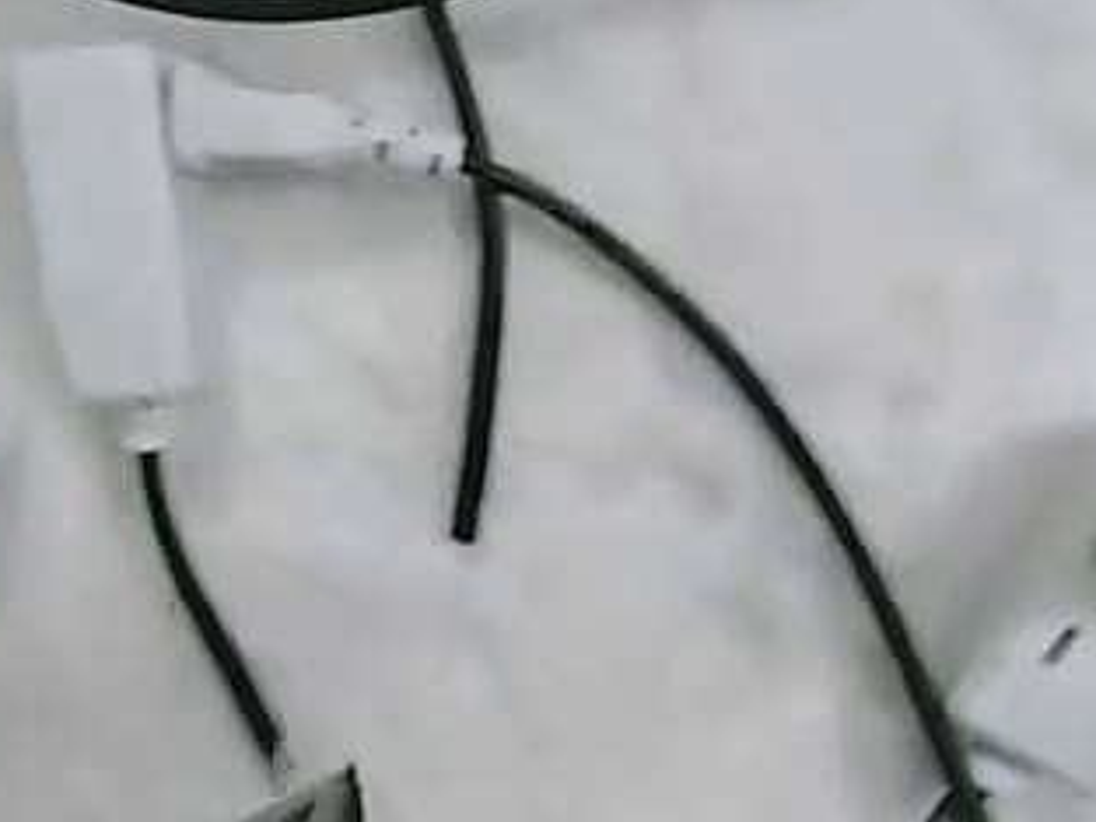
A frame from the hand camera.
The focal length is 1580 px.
please estimate depth for the white socket block at (92,106)
Roughly 243 millimeters.

Hey, how wide's the white socket block at (92,106)?
Roughly 23 millimeters.

Give me a length estimate for the white socket block at (92,106).
Roughly 55 millimeters.

